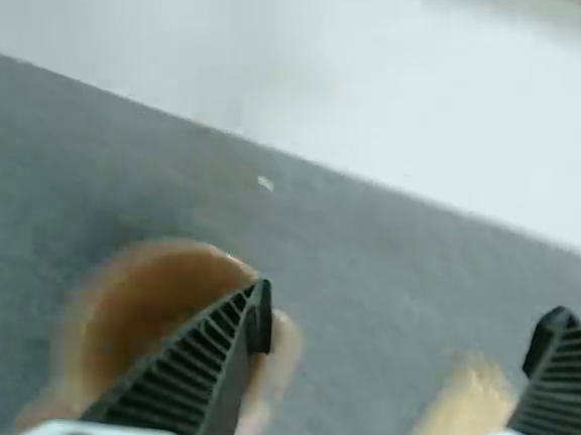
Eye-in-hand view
Query: Please verify whether the lens is less than 0.6 meters from pixel 240,6. True or false?
Result: True
Query: Estimate the distance from the camera to pixel 426,181. A rough figure will do.
Result: 0.48 meters
Query: In three-dimensional space, how far apart are pixel 426,181 and pixel 405,111? A rough figure will do.
Result: 0.09 meters
Query: Find the depth of pixel 476,96. A rough figure will do.
Result: 0.38 meters
Query: I want to know how far pixel 301,415 is from the camera. A rough figure will do.
Result: 0.35 meters
Query: Tell me the distance from the viewpoint to pixel 475,265. A rough figure will do.
Result: 0.44 meters
Query: i need the depth for pixel 405,111
A rough figure will do.
Result: 0.42 meters
